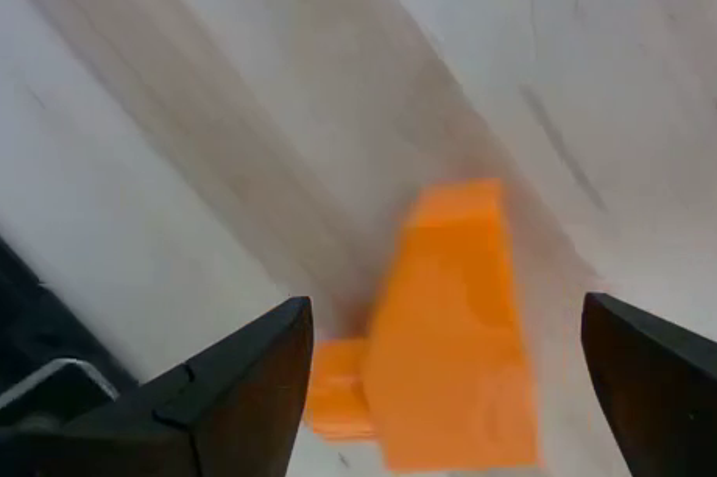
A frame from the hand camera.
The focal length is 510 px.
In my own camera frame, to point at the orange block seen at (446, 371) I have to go down.
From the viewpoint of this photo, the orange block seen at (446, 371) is 11 cm away.
